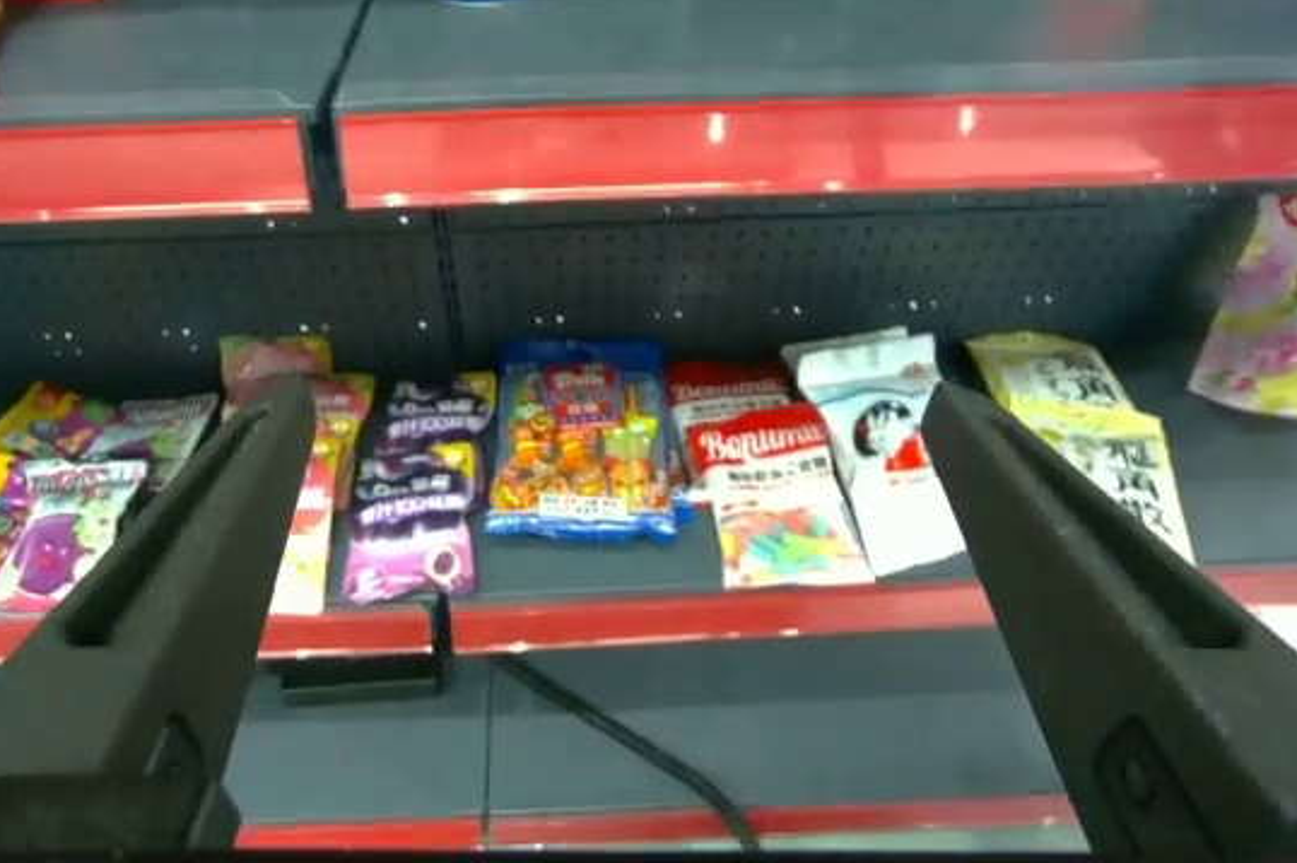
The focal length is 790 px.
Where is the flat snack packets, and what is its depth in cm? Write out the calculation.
Location: (591, 454)
Endpoints: (495, 441), (668, 441)
Apparent size = 668 - 495 = 173 px
True size ≈ 15.5 cm
Depth = focal length × true size / apparent size = 790 × 15.5 / 173 = 70.8 cm
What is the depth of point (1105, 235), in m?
0.75
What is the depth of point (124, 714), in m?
0.07
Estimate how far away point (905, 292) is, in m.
0.79
